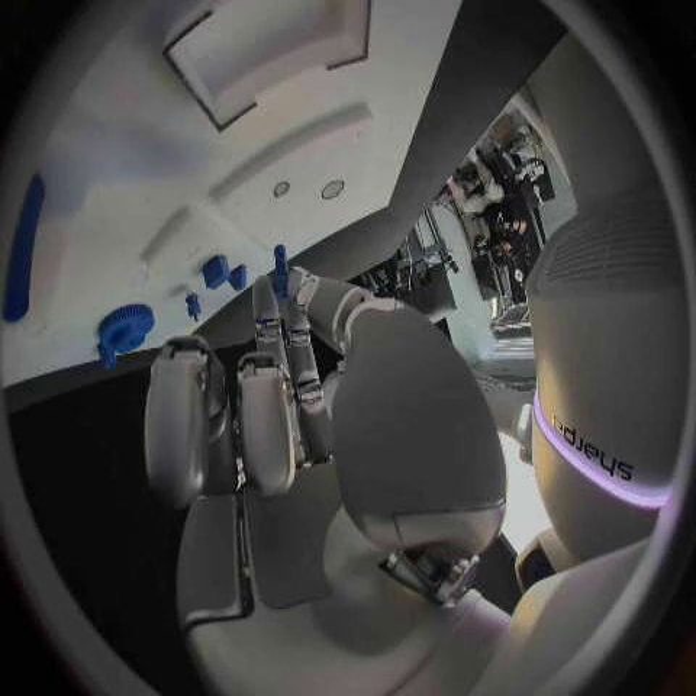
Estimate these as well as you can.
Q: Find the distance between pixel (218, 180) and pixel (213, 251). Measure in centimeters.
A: 6.4
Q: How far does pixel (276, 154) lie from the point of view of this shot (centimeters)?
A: 9.3
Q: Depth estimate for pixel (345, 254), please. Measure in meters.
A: 0.374
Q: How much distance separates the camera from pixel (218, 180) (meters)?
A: 0.087
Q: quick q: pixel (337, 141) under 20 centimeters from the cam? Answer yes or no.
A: yes
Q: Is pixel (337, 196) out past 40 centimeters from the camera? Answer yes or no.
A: no
